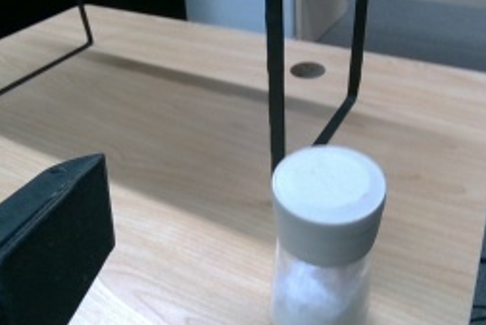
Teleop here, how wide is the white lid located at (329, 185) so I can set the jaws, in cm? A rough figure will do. Maybe 5 centimetres.
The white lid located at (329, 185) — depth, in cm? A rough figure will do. Somewhere near 20 centimetres.
